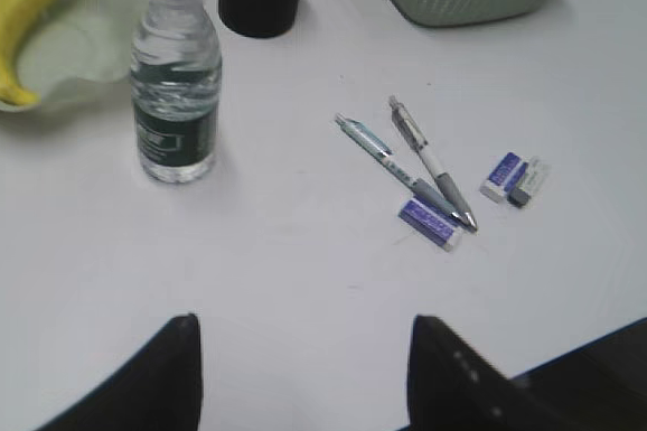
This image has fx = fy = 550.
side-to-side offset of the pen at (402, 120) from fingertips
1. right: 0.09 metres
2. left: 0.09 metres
1. right: 0.09 metres
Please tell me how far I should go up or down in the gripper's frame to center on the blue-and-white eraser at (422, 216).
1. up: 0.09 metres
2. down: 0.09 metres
2. down: 0.09 metres
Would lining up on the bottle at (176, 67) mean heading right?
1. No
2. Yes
1. No
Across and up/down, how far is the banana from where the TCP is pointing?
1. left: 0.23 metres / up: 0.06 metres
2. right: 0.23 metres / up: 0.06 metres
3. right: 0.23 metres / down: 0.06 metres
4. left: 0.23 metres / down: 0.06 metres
1. left: 0.23 metres / up: 0.06 metres
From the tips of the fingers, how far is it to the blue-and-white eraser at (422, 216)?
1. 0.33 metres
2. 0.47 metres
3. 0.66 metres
1. 0.33 metres
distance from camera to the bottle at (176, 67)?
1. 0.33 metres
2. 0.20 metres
1. 0.33 metres
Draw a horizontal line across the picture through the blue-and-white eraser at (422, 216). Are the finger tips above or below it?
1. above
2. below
2. below
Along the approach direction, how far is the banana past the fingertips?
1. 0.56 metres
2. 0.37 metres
2. 0.37 metres
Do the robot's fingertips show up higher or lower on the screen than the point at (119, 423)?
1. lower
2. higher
2. higher
